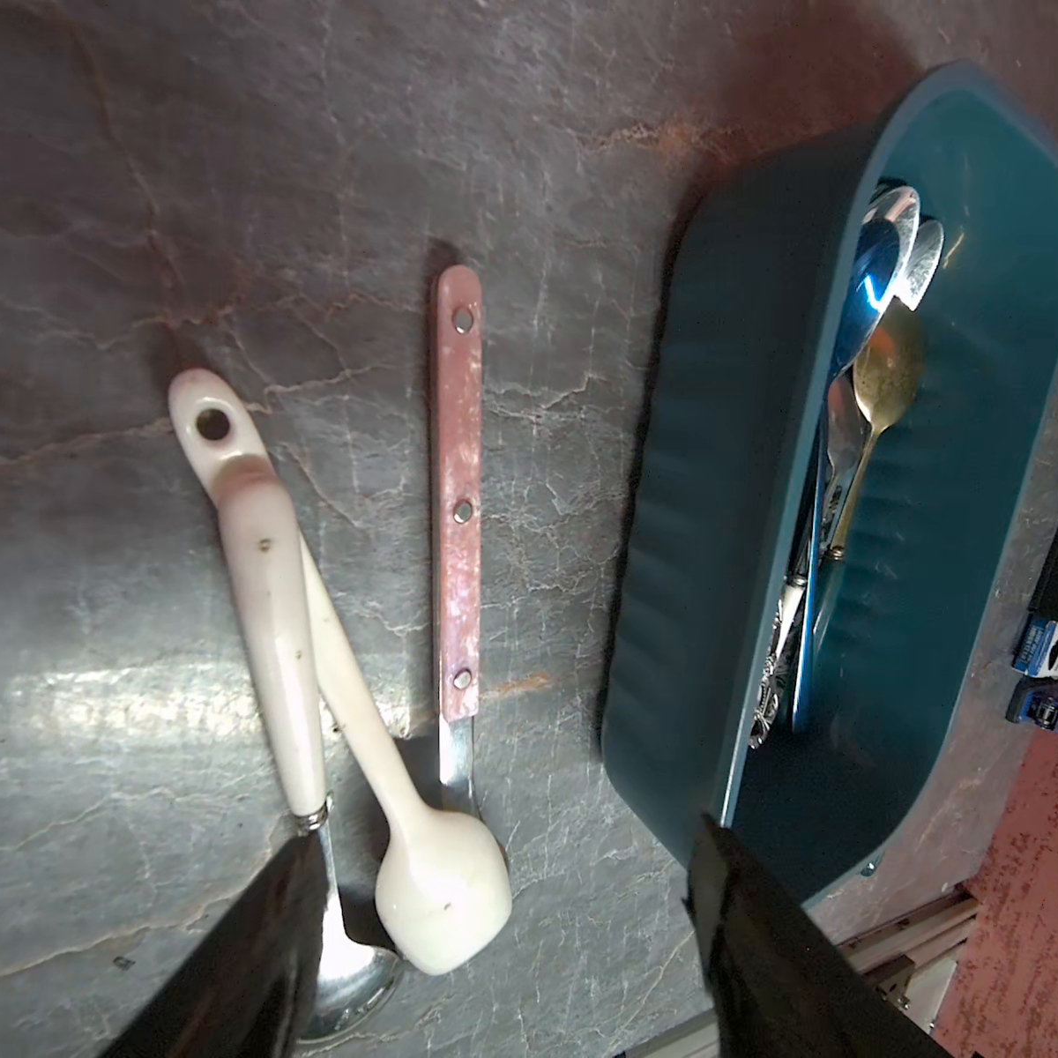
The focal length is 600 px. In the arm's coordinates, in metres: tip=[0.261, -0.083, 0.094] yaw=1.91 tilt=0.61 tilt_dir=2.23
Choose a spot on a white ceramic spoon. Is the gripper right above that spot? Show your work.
White ceramic spoon: at (444, 890)
Where the gripper would land: (354, 663)
Offset right in the picture ≈ 0.015 m
Offset up in the picture ≈ -0.064 m
Picture right, in the arm's axes = (cos(yaw), sin(yaw)) = (cos(1.91), sin(1.91)) = (-0.333, 0.943)
Picture up, in the arm's axes = (-sin(yaw), cos(yaw)) = (-0.943, -0.333)
Move = offset right × picture right + offset up × picture up = 0.015 × (-0.333, 0.943) + (-0.064) × (-0.943, -0.333) = (0.055, 0.035) m
Goal = tip + move = (0.261, -0.083) + (0.055, 0.035) = (0.316, -0.048) m
Distance to move = √(0.055² + 0.035²) = 0.065 m
Lined up (within 0.02 m)? 0.065 ≥ 0.02, so no
